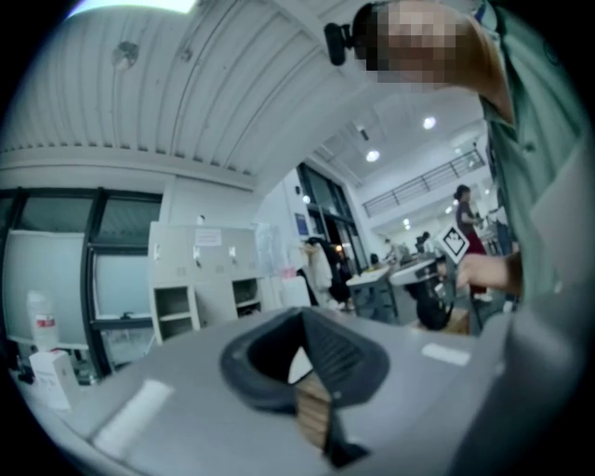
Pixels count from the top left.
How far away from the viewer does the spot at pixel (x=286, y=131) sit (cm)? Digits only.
132.4
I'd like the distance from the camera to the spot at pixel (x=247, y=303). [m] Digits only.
1.122
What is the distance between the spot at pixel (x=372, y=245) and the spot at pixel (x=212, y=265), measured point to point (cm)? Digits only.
592.1
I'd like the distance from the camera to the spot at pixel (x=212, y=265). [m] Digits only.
0.988
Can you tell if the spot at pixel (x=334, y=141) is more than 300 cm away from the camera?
Yes
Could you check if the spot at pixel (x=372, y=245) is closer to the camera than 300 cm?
No
